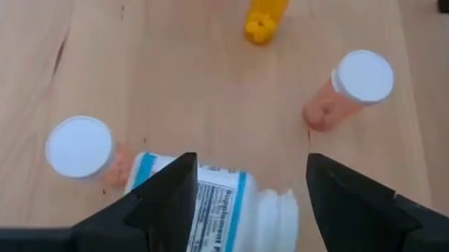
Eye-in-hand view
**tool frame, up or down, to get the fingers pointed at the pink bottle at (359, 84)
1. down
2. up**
2

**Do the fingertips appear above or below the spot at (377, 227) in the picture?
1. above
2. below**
1

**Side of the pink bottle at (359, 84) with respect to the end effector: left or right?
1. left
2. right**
2

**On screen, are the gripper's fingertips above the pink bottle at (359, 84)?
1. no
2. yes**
1

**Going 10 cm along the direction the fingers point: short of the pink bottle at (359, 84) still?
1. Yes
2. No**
2

